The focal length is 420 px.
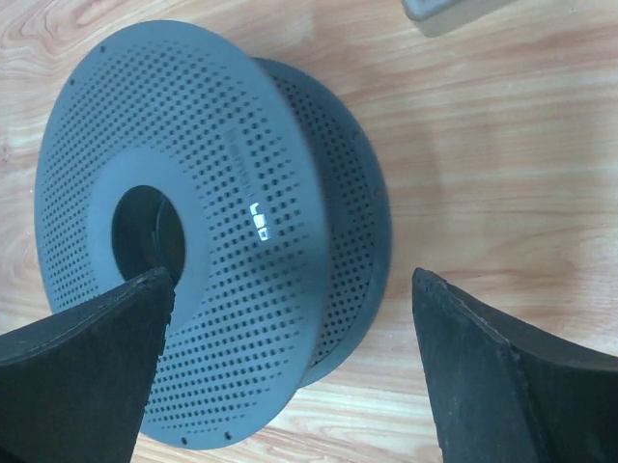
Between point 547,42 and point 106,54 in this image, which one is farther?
point 106,54

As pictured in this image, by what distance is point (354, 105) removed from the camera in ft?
0.67

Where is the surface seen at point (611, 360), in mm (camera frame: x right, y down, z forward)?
(49, 21, 68)

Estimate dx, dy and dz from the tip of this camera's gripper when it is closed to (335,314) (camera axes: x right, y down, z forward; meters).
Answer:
(0.019, 0.020, 0.034)

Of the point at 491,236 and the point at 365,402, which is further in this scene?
the point at 365,402

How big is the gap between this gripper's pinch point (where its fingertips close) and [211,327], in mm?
48

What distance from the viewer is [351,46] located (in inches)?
7.97

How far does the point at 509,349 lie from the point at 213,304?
0.12 meters

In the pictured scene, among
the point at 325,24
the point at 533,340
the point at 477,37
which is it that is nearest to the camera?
the point at 533,340

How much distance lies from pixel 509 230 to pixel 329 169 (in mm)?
80

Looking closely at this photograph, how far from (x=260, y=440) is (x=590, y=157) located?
233mm

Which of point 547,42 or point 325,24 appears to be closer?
point 547,42

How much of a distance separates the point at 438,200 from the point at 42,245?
0.735 ft

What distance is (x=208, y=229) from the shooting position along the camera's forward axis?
6.73 inches

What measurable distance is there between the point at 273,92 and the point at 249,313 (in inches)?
3.35

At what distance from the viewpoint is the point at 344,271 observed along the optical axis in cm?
18.0

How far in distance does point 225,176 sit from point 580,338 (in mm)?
156

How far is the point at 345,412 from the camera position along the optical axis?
0.23m

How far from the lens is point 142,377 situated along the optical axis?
0.12 meters

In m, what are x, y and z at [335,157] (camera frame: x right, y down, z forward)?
(0.011, -0.032, 0.180)

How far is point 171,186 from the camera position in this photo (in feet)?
0.59

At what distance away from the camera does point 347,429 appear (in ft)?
0.74

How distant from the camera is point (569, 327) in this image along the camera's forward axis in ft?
0.55

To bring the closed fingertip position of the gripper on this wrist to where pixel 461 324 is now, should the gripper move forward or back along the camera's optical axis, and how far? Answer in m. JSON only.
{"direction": "back", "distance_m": 0.051}

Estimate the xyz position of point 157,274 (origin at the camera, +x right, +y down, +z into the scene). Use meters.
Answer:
(-0.050, 0.014, 0.137)

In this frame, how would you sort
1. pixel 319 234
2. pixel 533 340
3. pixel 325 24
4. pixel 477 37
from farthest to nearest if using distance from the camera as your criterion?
pixel 325 24 → pixel 477 37 → pixel 319 234 → pixel 533 340

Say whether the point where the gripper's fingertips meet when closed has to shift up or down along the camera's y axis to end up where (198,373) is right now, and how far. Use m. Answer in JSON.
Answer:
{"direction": "down", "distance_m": 0.046}
